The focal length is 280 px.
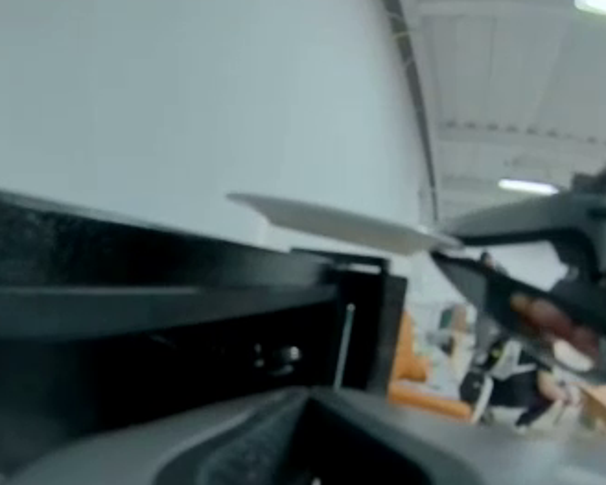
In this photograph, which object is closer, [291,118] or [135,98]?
[135,98]

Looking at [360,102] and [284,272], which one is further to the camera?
[360,102]

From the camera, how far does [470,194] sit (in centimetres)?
451.8

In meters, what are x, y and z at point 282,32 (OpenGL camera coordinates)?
(-0.058, 0.584, -0.670)

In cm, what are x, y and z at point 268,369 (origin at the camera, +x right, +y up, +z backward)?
(-3.4, -12.1, -24.8)

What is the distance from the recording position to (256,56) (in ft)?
1.98

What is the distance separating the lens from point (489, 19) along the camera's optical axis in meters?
1.42

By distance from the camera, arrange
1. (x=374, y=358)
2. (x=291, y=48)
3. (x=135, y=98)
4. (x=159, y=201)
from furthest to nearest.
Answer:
(x=291, y=48)
(x=159, y=201)
(x=135, y=98)
(x=374, y=358)

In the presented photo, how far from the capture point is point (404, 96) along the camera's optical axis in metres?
2.08

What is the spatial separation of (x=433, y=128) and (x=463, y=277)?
129.67 inches

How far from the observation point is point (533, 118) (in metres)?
2.34

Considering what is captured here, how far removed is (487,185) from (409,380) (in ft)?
13.07

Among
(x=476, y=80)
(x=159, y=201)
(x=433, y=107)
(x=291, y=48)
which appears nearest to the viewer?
(x=159, y=201)

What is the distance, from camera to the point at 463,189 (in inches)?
173.78

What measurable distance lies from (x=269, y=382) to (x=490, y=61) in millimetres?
2766

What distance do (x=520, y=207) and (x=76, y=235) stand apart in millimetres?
204

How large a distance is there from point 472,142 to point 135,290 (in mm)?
3780

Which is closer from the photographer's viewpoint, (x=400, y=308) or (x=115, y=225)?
(x=115, y=225)

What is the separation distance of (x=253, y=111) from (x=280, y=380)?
587 mm

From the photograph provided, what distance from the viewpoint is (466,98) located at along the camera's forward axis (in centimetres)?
240.1

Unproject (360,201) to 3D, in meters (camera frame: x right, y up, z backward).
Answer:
(0.284, 0.203, -1.360)

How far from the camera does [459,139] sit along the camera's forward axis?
296.6cm

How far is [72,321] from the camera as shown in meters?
0.07
